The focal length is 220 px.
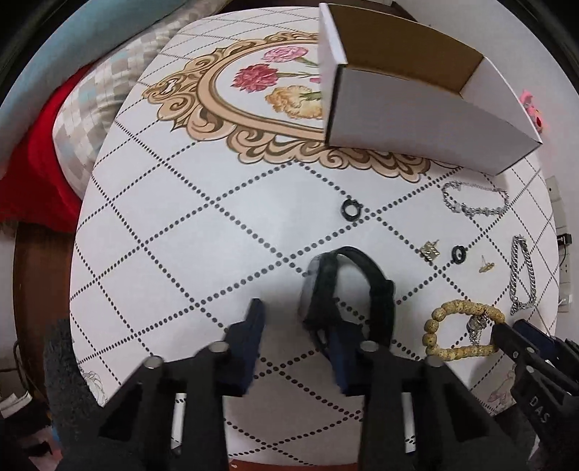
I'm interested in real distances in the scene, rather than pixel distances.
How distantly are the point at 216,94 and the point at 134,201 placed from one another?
11.7cm

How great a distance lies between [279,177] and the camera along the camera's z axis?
14.4 cm

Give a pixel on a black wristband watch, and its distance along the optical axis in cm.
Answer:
(348, 286), 12.8 cm

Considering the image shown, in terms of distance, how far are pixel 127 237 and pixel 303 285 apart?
136 millimetres

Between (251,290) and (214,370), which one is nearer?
(214,370)

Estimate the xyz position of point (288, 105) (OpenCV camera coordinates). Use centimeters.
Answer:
(-0.1, -10.5, 15.9)

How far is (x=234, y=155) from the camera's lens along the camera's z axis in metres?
0.150

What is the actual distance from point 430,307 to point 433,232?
0.052 metres

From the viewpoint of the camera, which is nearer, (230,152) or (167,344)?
(167,344)

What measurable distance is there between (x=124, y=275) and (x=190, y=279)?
0.061 m

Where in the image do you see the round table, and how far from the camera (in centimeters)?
(181,217), 14.1 centimeters

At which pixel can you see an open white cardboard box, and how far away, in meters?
(417, 108), 0.099 meters

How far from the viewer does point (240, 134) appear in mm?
154

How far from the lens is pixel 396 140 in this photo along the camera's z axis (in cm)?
13.3

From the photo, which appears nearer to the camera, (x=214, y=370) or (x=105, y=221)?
(x=214, y=370)

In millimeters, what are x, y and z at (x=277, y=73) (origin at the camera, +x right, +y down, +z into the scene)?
(-12, -154, 171)

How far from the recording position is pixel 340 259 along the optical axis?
5.17 inches

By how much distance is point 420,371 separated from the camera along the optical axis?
0.062 meters

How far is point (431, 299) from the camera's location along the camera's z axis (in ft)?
0.404

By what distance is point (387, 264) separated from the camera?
0.425ft
